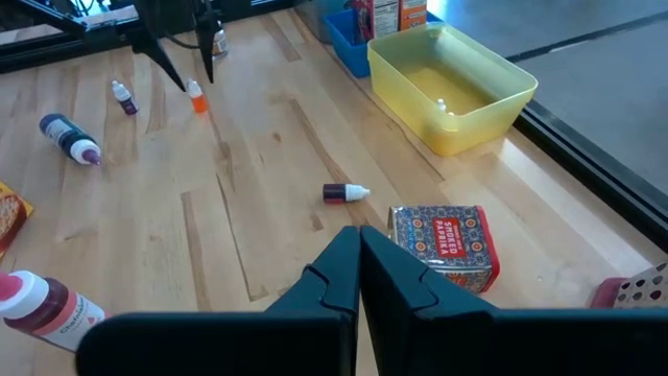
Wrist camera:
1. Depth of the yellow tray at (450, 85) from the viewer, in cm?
I'd estimate 48.3 cm.
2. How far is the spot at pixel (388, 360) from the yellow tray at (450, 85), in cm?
My estimate is 47.3 cm.
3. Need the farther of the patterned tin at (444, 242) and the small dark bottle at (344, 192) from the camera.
The more distant is the small dark bottle.
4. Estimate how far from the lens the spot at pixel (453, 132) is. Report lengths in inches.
About 14.4 in.
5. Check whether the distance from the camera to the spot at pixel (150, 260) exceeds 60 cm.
No.
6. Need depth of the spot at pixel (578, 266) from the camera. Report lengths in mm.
I'd say 302 mm.
